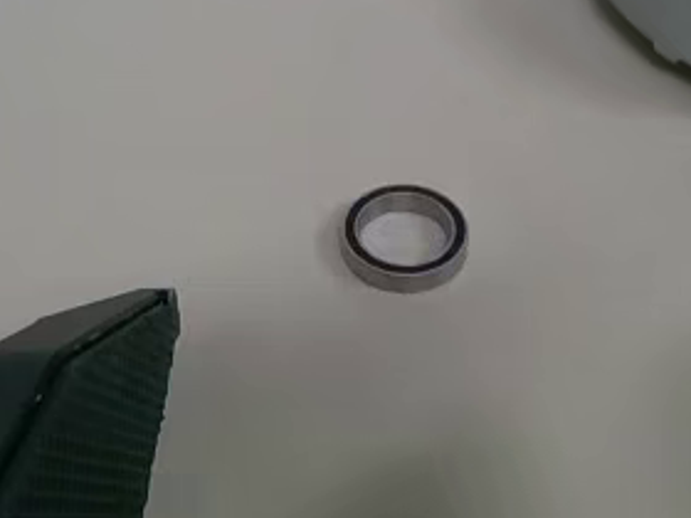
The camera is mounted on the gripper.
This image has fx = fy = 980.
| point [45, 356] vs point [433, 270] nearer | Point [45, 356]. |
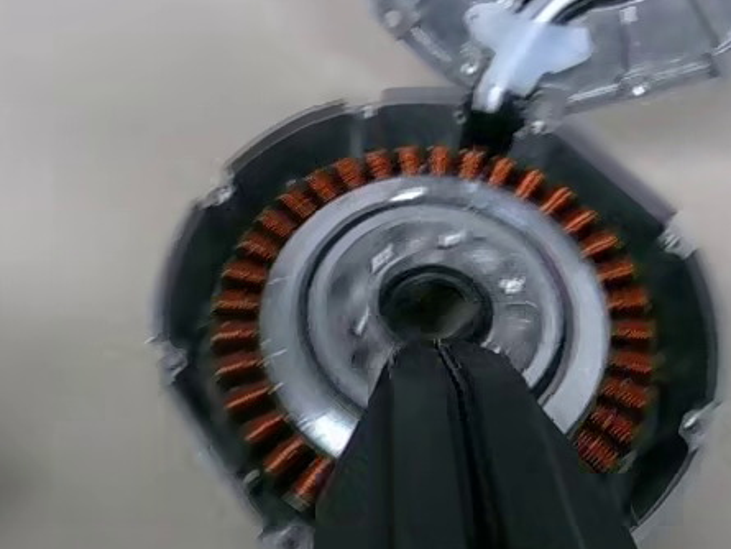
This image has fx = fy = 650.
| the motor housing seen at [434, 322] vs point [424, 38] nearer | The motor housing seen at [434, 322]. |
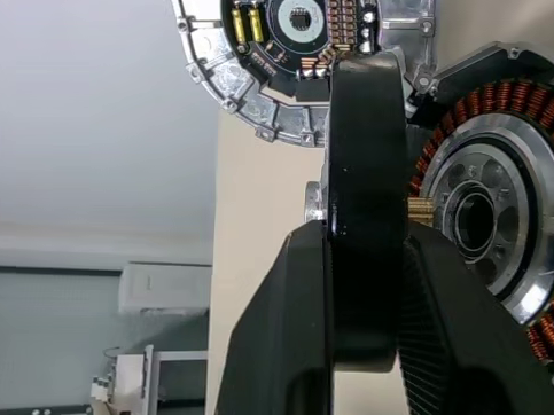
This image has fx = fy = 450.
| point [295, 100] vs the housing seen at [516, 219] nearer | The housing seen at [516, 219]. |
